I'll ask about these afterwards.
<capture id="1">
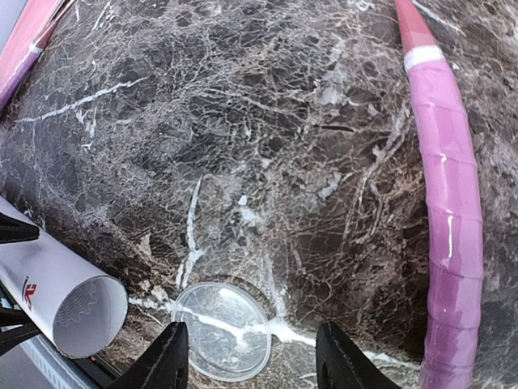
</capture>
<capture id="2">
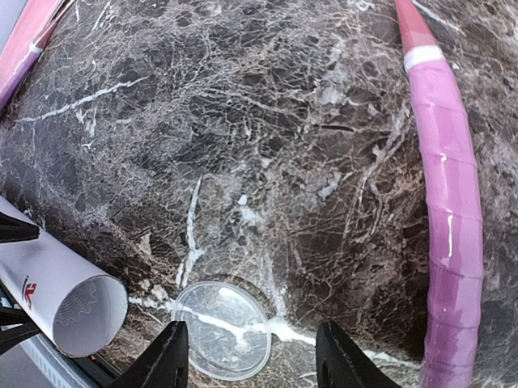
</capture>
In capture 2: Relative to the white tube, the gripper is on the right.
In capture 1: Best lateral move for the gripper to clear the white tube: right.
